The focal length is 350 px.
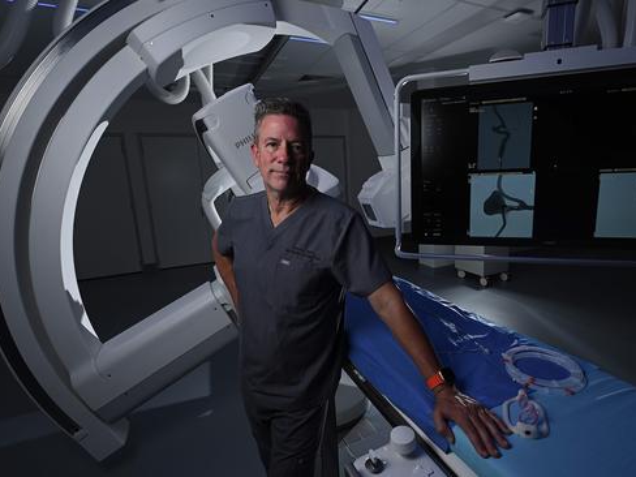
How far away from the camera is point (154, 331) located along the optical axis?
1803 millimetres

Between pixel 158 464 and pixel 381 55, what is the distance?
7.86 ft

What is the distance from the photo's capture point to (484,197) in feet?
3.77

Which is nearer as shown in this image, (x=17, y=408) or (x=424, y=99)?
(x=424, y=99)

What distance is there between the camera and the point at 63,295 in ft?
5.35

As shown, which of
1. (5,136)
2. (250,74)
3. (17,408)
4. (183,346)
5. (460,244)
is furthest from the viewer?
(250,74)

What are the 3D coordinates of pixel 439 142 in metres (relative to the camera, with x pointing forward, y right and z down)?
(1.17, 0.43, -0.34)

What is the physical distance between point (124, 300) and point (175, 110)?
301cm

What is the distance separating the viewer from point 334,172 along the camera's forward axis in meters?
7.03

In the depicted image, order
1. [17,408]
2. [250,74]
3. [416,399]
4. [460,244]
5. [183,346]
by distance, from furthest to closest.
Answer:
1. [250,74]
2. [17,408]
3. [183,346]
4. [460,244]
5. [416,399]

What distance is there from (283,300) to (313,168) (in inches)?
29.6

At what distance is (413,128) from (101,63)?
4.26ft

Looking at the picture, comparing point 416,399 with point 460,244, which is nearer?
point 416,399

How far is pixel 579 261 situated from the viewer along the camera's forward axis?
3.41 feet

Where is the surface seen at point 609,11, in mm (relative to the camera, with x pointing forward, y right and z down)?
(993, 923, -720)

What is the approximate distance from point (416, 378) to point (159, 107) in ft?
19.2

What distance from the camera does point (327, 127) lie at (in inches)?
262

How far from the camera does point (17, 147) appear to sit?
4.98ft

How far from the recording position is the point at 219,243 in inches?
56.7

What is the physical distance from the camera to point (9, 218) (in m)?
1.54

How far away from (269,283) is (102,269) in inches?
217

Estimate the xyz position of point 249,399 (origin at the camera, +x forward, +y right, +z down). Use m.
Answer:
(1.28, -0.24, 0.58)
